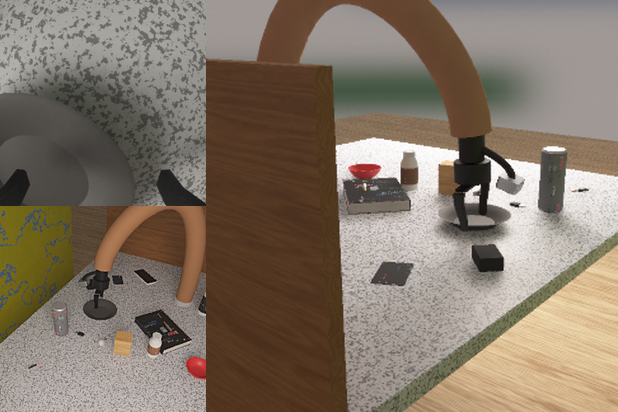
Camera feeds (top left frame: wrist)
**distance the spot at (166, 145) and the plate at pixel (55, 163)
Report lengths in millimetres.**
82

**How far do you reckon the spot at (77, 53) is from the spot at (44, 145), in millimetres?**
64

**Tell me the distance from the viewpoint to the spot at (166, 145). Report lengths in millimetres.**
104

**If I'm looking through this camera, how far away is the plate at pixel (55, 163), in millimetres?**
101

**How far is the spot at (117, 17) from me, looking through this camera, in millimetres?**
85

